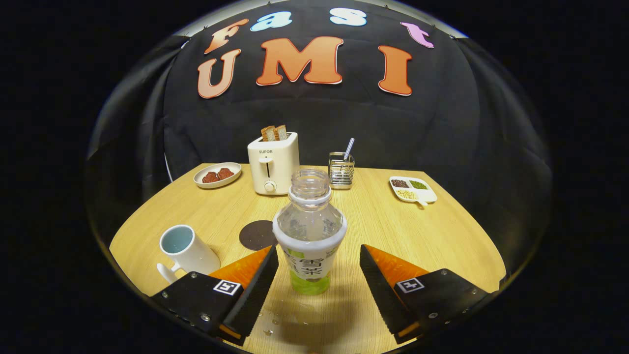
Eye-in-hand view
What's the depth of the dark round coaster in this frame? Reply in plain English.
About 29.7cm.
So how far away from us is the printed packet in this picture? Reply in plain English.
I don't see any printed packet in this image.
How far away does the cream toaster sit from the point where this was shot? Reply in plain English.
I'd say 39.4cm.
Which of pixel column 449, row 205 and the wooden table at column 432, row 231 is at the front, depth-wise? Reply in plain English.
The wooden table at column 432, row 231 is closer to the camera.
